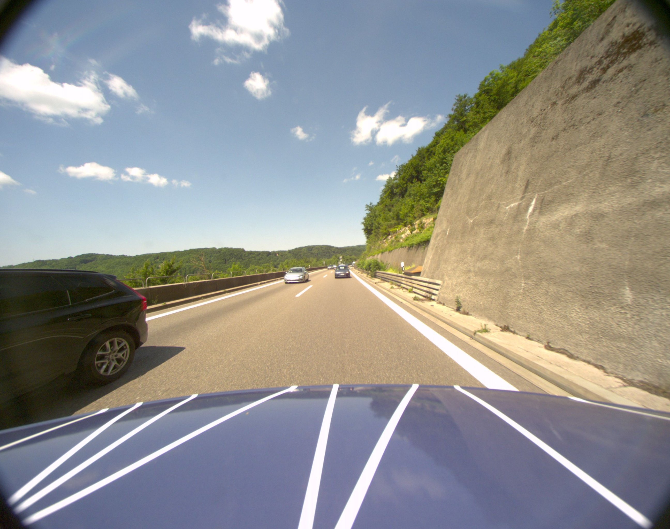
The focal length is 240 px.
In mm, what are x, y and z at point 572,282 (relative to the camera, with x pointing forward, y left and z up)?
(3494, -3514, -237)

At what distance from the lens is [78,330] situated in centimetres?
300

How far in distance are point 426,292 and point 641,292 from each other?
608cm

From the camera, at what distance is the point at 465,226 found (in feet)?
23.9

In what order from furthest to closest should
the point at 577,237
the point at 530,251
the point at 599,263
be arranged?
the point at 530,251 → the point at 577,237 → the point at 599,263

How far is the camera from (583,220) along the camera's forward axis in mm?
3569

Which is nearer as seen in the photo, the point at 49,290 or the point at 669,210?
the point at 669,210

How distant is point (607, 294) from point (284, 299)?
423 inches

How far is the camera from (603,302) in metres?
3.04

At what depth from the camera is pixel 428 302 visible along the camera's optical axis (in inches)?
325

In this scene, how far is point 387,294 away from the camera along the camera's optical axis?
12.0m

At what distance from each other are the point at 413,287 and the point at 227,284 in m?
12.1

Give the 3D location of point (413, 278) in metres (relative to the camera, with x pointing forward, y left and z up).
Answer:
(10.78, -3.55, -0.51)

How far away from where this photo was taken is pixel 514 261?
4.80 metres

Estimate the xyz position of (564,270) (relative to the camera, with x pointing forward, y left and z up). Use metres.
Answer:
(3.66, -3.55, -0.04)

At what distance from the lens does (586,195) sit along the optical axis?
3624 mm

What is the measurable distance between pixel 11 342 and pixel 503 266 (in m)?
7.45

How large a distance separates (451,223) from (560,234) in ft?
15.1

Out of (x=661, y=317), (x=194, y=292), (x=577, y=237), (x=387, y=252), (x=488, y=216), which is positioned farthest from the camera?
(x=387, y=252)

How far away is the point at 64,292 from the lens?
3.05 m

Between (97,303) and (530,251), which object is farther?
(530,251)

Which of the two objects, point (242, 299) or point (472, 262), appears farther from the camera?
point (242, 299)

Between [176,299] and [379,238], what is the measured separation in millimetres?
62018
